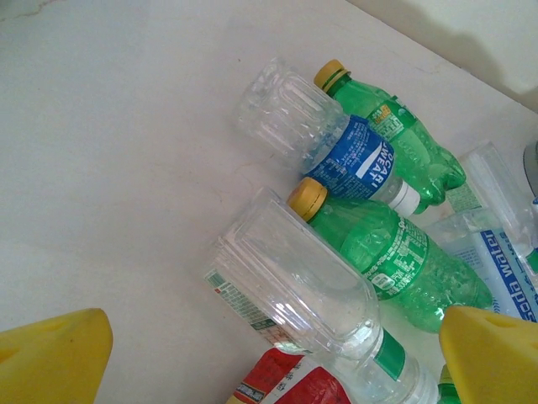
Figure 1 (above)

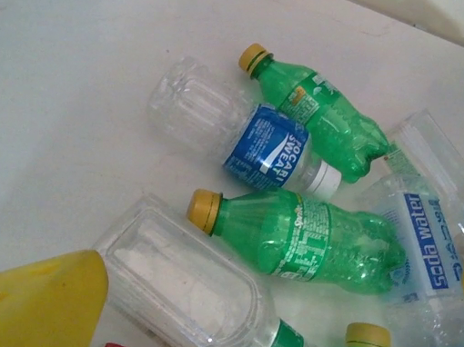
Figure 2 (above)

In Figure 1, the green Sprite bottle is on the right.
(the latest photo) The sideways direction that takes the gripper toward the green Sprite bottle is right.
